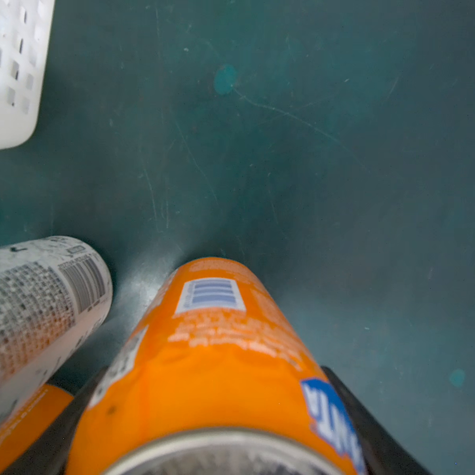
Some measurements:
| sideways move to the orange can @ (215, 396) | Right by 0.1 centimetres. |
